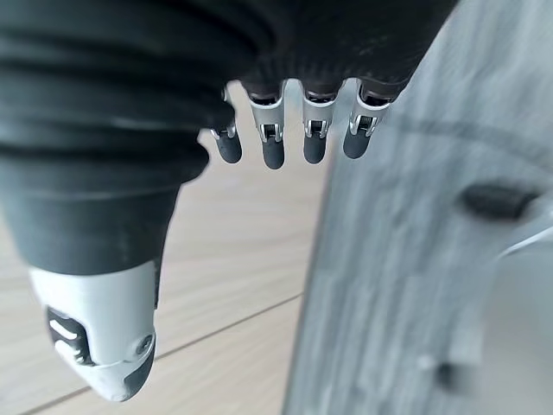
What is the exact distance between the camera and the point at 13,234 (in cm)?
5.2

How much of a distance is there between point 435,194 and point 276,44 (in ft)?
2.053

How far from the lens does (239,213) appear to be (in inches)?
19.41

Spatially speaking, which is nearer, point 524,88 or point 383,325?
point 524,88

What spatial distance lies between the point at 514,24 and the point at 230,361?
2.778ft

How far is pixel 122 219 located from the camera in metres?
0.053

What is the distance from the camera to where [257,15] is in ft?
0.156

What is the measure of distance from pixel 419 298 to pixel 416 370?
6.48 inches

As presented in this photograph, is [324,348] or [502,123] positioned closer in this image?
[502,123]

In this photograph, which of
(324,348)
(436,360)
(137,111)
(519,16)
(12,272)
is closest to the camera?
(137,111)

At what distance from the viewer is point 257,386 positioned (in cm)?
69.7

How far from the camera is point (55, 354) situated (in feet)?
0.986

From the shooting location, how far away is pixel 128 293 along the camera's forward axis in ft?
0.201

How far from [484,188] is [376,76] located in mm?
592

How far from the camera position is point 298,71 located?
0.073m

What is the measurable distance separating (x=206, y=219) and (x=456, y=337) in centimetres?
56.3

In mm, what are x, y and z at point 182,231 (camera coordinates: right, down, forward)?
(-119, 16, 408)

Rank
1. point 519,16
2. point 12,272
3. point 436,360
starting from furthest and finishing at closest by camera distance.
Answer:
point 436,360
point 519,16
point 12,272

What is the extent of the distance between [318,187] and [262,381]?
52.9 centimetres

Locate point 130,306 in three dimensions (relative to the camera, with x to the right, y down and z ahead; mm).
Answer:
(-31, 20, 63)

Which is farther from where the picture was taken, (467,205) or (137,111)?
(467,205)

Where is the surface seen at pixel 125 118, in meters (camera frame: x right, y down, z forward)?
(-0.023, -0.017, 0.047)

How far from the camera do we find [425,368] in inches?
23.50
